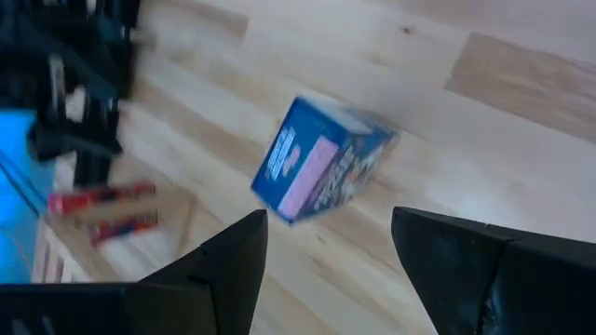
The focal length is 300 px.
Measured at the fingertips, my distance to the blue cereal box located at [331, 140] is 7.8 cm.
